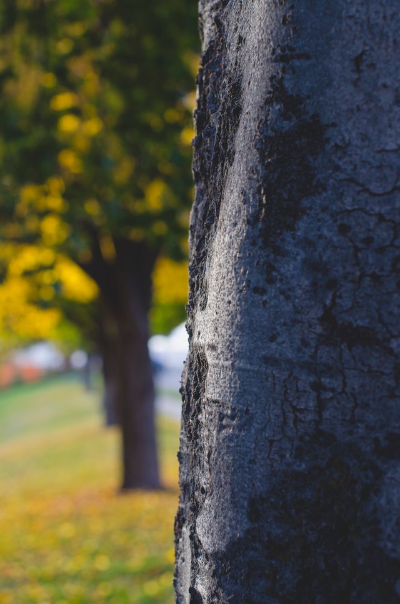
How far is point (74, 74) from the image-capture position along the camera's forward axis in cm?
721

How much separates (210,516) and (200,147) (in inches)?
36.3

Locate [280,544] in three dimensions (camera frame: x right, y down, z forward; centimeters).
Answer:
(17, 50, 133)

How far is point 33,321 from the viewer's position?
1858 centimetres

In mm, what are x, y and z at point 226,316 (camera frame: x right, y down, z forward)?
(60, 32, 1470)

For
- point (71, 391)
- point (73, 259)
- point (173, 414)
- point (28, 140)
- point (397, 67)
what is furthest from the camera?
point (71, 391)

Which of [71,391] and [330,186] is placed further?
[71,391]

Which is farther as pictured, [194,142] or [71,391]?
[71,391]

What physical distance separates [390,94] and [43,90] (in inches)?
233

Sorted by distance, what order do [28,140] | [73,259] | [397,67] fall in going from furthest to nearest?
1. [73,259]
2. [28,140]
3. [397,67]

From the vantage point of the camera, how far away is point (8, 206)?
7.11m

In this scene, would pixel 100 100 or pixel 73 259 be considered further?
pixel 73 259

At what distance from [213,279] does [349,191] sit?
0.41 metres

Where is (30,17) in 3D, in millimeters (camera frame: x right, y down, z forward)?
(-1656, -2773, 6387)

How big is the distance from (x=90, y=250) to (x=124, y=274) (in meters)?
0.71

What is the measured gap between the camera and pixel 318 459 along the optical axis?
1303 millimetres

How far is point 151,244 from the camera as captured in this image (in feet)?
32.9

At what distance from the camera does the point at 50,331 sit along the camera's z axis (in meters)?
27.2

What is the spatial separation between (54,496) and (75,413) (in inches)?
882

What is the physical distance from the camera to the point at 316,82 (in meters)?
1.33

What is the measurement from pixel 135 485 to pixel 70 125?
20.3 ft

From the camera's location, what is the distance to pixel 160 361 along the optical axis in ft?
164

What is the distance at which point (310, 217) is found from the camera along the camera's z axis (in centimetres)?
133
